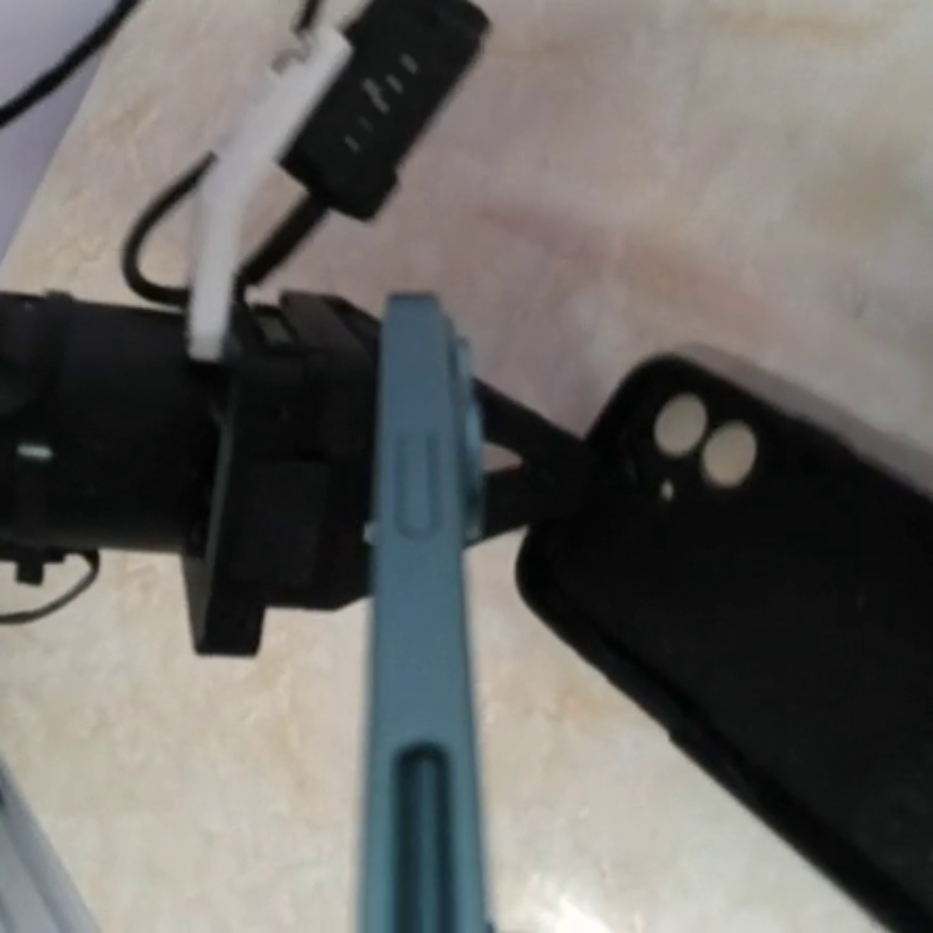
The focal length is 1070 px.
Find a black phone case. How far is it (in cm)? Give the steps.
Position in the image: (858, 658)
Edge pixels: (739, 798), (929, 499)
Size in pixels = sqrt((929 - 739)**2 + (798 - 499)**2) = 354 px
True size ~ 7.6 cm
Distance = focal length * true size / size in pixels = 1070 * 7.6 / 354 = 23.0 cm
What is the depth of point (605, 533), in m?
0.273
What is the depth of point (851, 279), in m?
0.248
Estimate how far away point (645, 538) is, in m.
0.263
